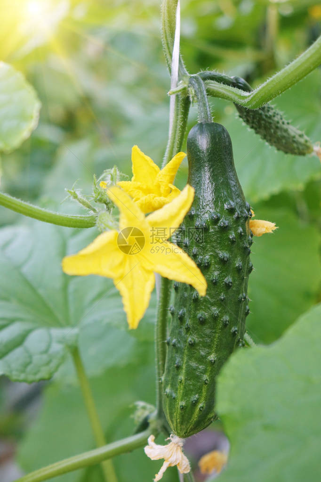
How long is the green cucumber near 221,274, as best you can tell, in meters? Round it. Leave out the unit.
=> 0.11
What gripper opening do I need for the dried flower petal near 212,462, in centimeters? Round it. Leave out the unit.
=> 1
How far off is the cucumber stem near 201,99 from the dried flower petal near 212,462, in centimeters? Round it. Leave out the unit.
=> 17
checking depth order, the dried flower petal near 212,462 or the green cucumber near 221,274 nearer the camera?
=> green cucumber
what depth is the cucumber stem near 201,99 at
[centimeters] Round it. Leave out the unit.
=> 24
